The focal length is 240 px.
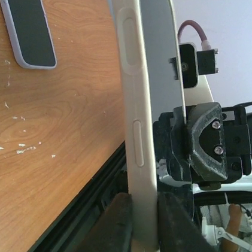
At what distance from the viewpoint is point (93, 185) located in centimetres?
44.4

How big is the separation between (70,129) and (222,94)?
1.628 feet

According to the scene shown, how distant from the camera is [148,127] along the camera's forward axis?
85 mm

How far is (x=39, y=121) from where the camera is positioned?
342 mm

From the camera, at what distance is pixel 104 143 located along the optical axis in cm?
51.3

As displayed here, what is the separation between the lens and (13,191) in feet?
0.93

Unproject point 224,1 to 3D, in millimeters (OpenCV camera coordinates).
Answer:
(274, -346, 620)

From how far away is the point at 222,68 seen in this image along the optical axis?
67.3cm

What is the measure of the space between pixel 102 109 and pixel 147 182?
1.496 ft

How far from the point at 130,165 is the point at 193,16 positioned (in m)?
0.69

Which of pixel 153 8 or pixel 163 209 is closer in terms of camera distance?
pixel 163 209

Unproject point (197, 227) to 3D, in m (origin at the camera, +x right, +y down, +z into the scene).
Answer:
(0.019, 0.028, 0.063)

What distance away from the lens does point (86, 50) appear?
0.51 m

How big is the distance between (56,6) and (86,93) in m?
0.17

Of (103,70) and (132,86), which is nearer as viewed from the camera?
(132,86)

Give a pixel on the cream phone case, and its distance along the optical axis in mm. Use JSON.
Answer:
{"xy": [135, 96], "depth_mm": 87}

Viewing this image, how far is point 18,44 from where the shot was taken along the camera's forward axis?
315mm
